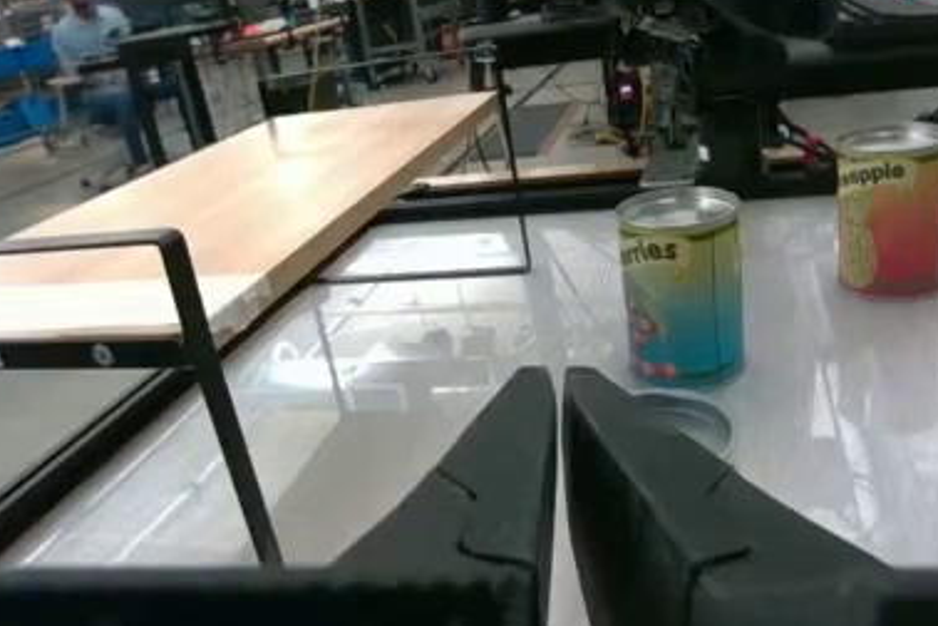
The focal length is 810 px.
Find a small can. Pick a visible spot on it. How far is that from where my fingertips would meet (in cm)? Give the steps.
Where the fingertips would meet: pixel (558, 402), depth ≈ 11.0 cm
Small can: pixel (678, 219), depth ≈ 41.9 cm
Ahead = object depth − fingertip depth = 41.9 − 11.0 = 30.9 cm
Right of the fingertips ≈ 9.1 cm
Down from the fingertips ≈ -4.1 cm
Straight-line distance = √(ahead² + right² + down²) = √(30.9² + 9.1² + (-4.1)²) = 32.5 cm
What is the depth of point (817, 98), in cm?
105.3
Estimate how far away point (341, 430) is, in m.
0.468
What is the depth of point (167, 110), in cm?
451.5
